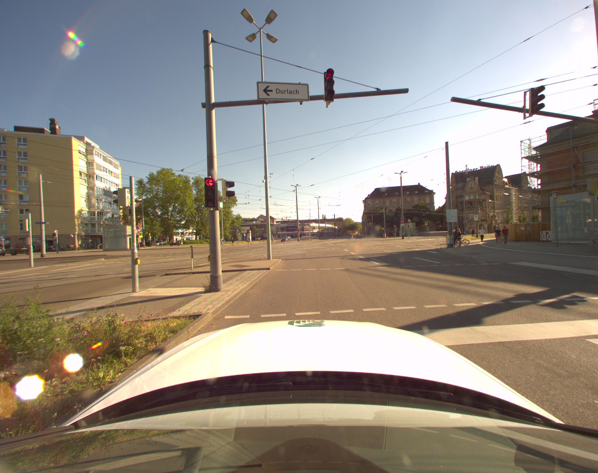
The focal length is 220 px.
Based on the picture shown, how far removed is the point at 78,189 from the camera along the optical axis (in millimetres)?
46758

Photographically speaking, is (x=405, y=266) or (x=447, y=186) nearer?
(x=405, y=266)

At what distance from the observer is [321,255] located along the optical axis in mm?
17297

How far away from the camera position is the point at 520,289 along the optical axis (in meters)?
6.15

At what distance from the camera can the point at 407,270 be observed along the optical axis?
9801mm

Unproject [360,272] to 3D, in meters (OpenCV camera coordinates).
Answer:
(2.37, 1.53, 9.20)

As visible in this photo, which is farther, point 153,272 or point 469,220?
point 469,220

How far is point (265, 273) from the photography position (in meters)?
9.20

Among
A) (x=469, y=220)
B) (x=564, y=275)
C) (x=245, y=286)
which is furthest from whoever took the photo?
(x=469, y=220)

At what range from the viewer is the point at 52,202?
44.2m

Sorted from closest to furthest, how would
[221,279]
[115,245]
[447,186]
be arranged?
1. [221,279]
2. [447,186]
3. [115,245]

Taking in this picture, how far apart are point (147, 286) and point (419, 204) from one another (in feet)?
275

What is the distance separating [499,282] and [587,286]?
198 centimetres

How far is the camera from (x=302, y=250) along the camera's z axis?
23501 mm

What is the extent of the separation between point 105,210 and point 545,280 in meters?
72.9

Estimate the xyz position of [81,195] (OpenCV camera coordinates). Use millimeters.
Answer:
(-47157, -8330, 47672)

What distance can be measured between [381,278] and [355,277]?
0.89 metres

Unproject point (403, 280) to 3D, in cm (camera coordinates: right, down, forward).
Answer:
(343, 151, 762)

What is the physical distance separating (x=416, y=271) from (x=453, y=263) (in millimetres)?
3972

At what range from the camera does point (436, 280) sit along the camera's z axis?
754 centimetres

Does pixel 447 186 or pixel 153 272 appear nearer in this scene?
pixel 153 272

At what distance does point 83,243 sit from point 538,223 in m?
76.4

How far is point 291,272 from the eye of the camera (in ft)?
31.3
